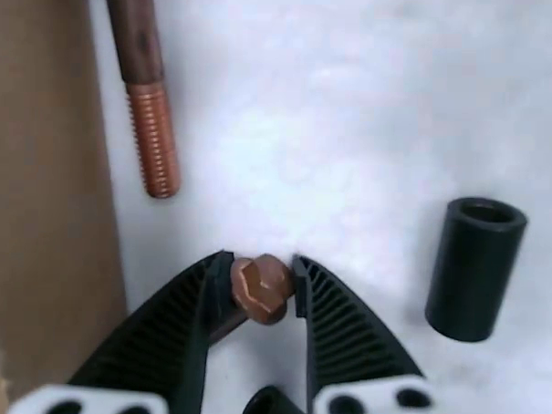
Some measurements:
hey which is further back, the spot at pixel 140,208 or the spot at pixel 338,320
a) the spot at pixel 338,320
b) the spot at pixel 140,208

b

I need the actual distance from the spot at pixel 338,320 to the copper bolt at 264,291, not the on-screen one. Measure in meters. A rough figure will do.

0.03 m

Tell me the distance from the viewpoint to the copper bolt at 264,291.
a) 0.26 m
b) 0.56 m
c) 0.12 m
d) 1.21 m

c

Guess how far the spot at pixel 297,193 is from the lens.
a) 0.12 m
b) 0.26 m

a

